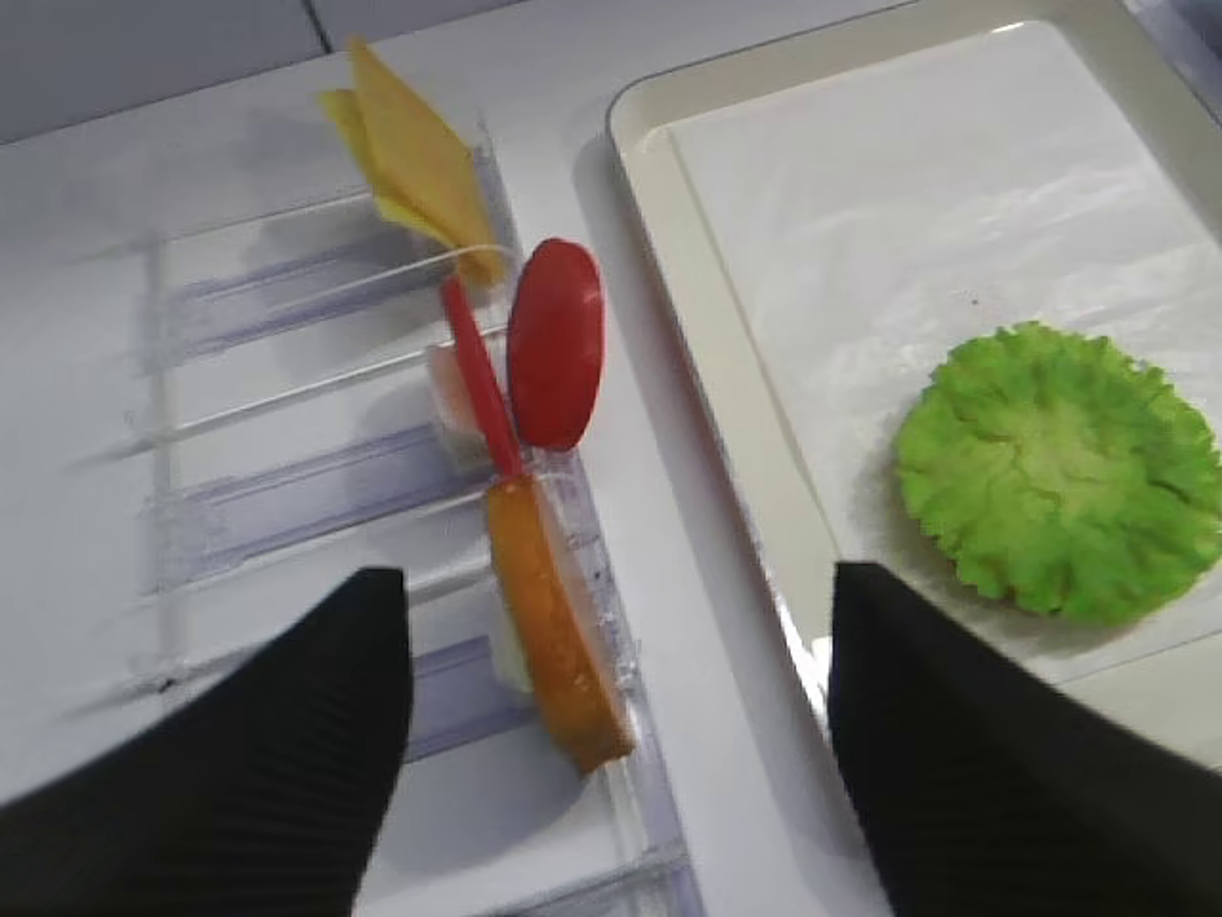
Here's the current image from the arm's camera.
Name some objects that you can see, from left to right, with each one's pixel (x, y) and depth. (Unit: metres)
orange toy food slice: [552, 610], 0.266 m
red toy tomato slice: [556, 344], 0.351 m
white tray: [825, 214], 0.436 m
green toy lettuce: [1062, 474], 0.347 m

